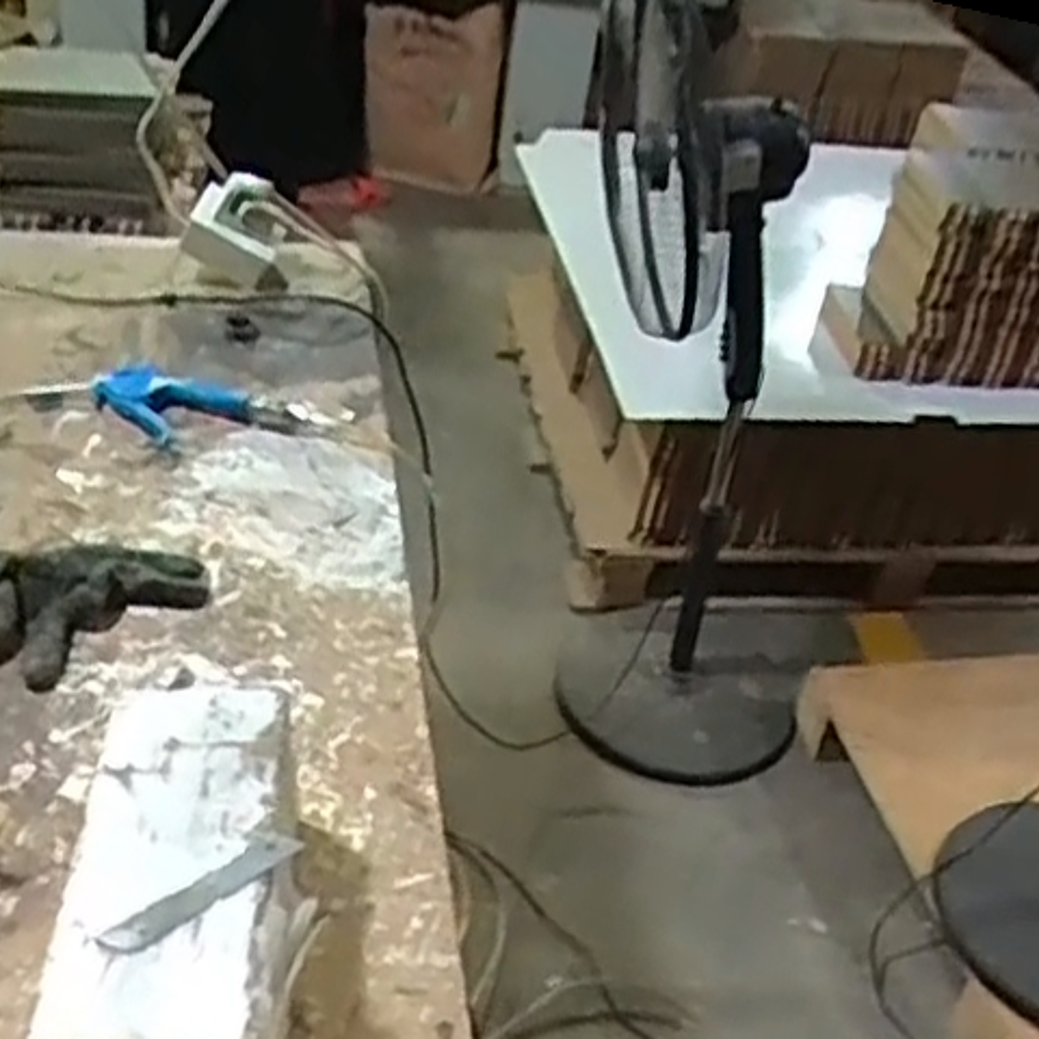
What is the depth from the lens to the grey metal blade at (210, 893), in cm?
62.0
